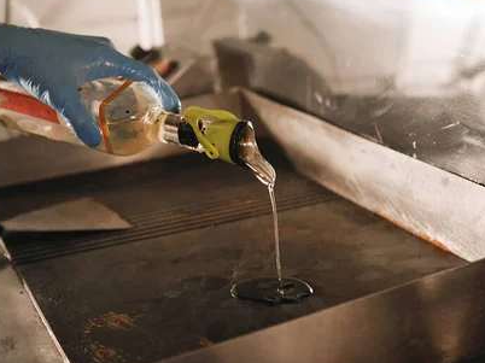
1. Who's closer to the camera, the spot at (334, 203) or the yellow bottle cap at (214, 130)?
the yellow bottle cap at (214, 130)
2. how far the yellow bottle cap at (214, 130) from the blue latex glove at (57, 68)
Answer in m. Roughly is fine.
0.17m
3. How far do you reckon the spot at (439, 157) is from the spot at (191, 275), in m? Roughly is fine.
0.29m
